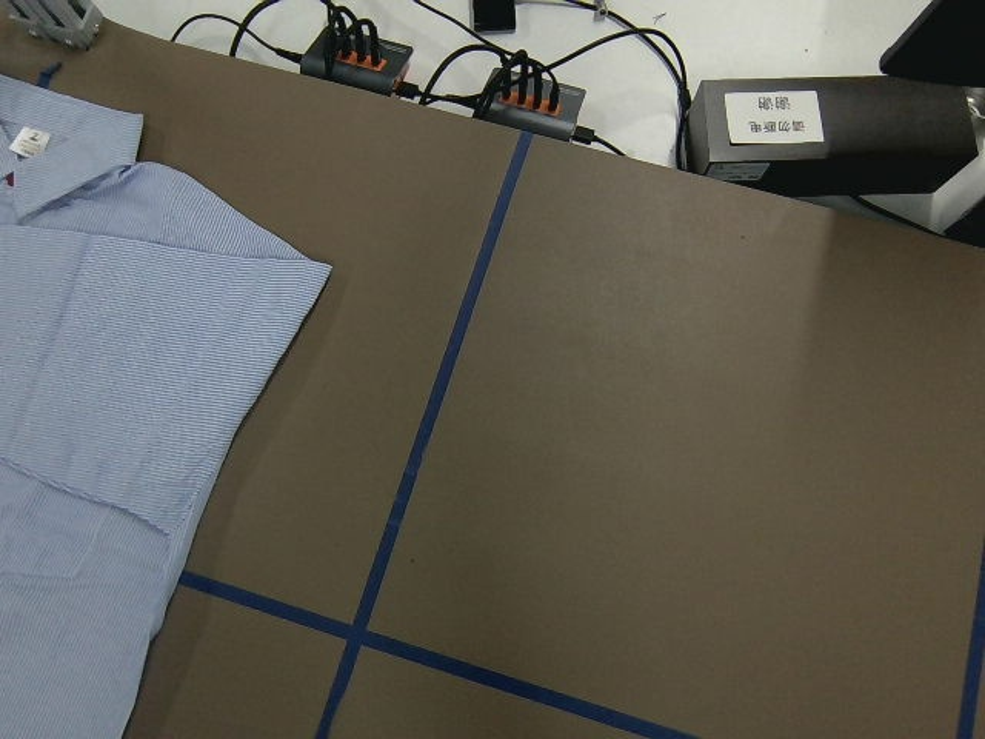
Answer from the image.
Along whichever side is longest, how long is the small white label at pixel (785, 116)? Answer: 8.0 cm
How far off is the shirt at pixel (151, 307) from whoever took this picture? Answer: 54.2 cm
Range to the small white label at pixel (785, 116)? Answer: 60.9 cm
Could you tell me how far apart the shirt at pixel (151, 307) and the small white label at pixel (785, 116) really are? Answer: 54.2 cm
